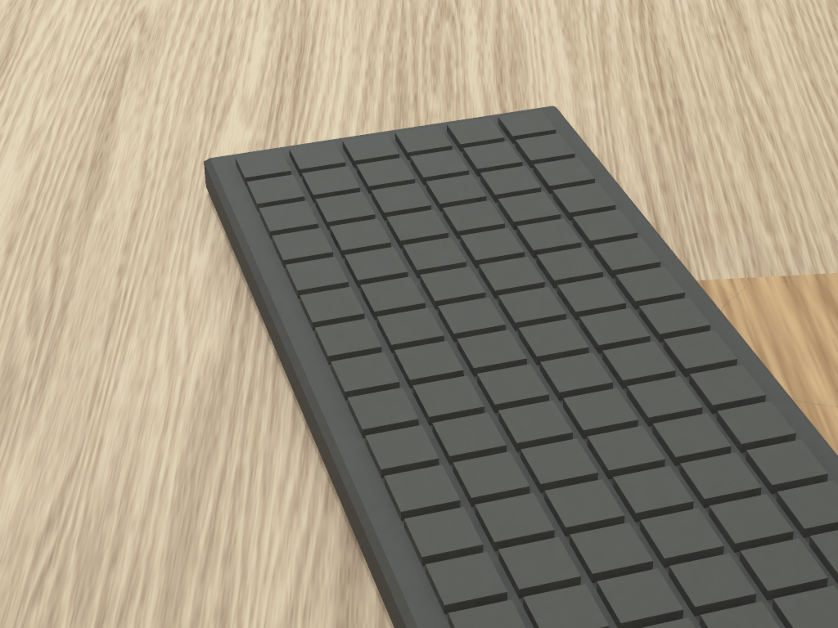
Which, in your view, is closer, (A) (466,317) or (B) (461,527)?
(B) (461,527)

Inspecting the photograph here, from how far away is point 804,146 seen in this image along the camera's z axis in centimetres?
70.1

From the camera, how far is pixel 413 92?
0.745 m

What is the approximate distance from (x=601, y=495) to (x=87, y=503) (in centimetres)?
14.1

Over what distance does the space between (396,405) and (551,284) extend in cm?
8.2

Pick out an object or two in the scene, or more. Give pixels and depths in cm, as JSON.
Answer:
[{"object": "keyboard", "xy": [528, 387], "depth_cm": 54.5}]

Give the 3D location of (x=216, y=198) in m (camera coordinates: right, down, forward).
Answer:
(-0.069, -0.039, 0.659)

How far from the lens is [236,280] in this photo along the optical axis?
630mm

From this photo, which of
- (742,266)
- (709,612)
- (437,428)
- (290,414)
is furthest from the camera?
(742,266)

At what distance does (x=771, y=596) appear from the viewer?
47.1 cm

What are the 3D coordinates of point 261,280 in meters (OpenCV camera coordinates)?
(-0.049, -0.010, 0.604)

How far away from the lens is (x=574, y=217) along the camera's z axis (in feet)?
2.054

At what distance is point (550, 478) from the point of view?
0.509 meters

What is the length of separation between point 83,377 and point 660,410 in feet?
0.574

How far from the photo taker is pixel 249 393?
57.6 cm

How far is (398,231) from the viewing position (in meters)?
0.621

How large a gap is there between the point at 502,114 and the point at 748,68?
119 millimetres

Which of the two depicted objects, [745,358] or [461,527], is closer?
[461,527]
